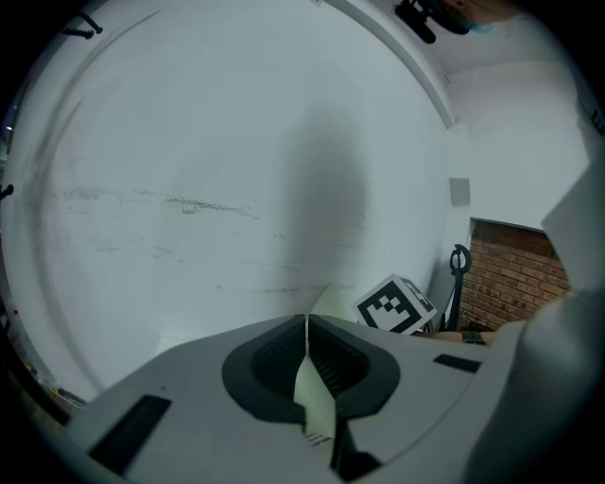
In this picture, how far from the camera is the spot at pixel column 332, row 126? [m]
0.285m
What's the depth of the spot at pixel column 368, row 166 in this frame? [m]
0.352m
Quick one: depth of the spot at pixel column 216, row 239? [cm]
22.7cm
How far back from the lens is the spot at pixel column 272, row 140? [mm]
237mm
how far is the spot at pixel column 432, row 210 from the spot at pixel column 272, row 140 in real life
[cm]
84.4cm
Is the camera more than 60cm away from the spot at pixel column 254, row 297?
No
